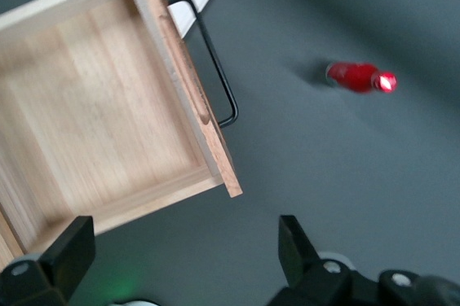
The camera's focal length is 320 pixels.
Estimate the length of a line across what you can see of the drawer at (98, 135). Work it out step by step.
True size ≈ 29.0 cm
Edge pixels: (30, 3), (140, 216)
Apparent size = √((140 − 30)² + (216 − 3)²) = 240 px
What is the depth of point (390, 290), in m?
0.087
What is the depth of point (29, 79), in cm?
43.8
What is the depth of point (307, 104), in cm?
64.5
